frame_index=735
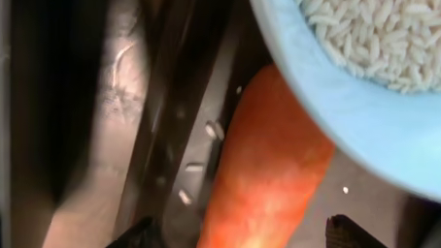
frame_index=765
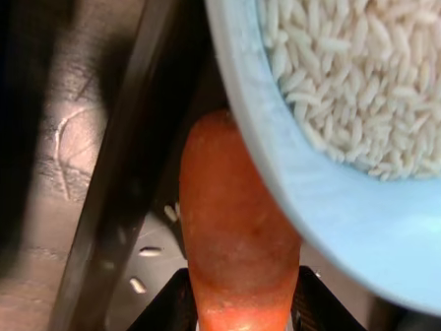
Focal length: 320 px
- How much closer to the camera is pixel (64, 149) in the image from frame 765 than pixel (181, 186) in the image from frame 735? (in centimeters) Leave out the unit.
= 3.3
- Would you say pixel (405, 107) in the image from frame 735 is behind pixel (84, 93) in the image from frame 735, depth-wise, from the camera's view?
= no
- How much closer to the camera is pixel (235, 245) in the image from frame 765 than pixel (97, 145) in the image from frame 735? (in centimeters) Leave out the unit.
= 4.0
